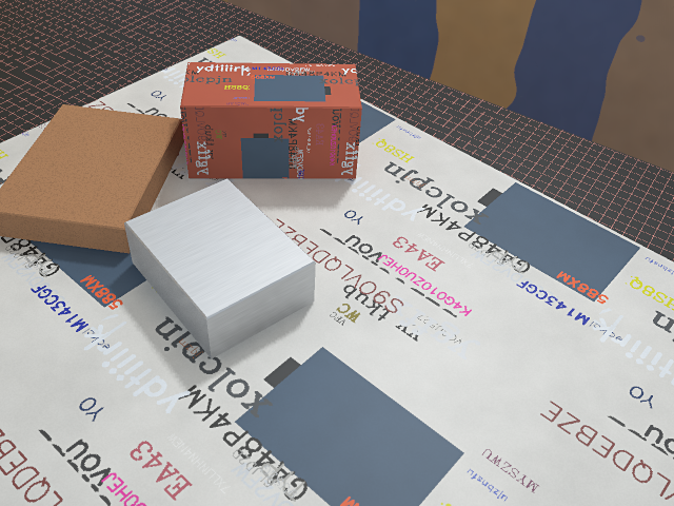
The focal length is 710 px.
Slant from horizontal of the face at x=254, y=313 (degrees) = 90 deg
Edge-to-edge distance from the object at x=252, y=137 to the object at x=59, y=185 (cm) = 0.6cm
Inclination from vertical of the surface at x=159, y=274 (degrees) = 0 deg
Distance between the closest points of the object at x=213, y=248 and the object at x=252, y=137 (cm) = 3.9cm
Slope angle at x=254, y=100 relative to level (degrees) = 1 deg
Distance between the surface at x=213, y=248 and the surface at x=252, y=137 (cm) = 10.1cm
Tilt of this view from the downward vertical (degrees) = 45 deg
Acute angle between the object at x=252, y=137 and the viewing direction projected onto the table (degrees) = 84 deg
